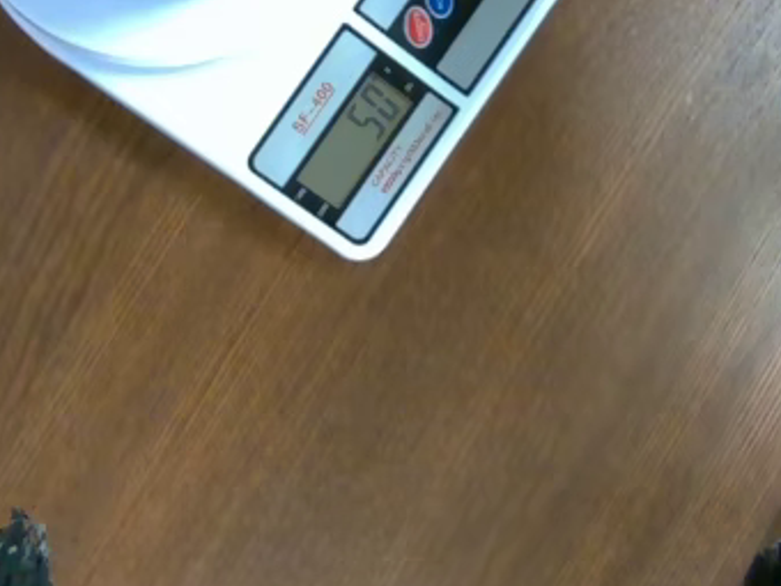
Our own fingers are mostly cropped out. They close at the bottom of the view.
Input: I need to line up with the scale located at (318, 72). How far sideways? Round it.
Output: 0.03m to the left
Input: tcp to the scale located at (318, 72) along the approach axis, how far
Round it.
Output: 0.23m
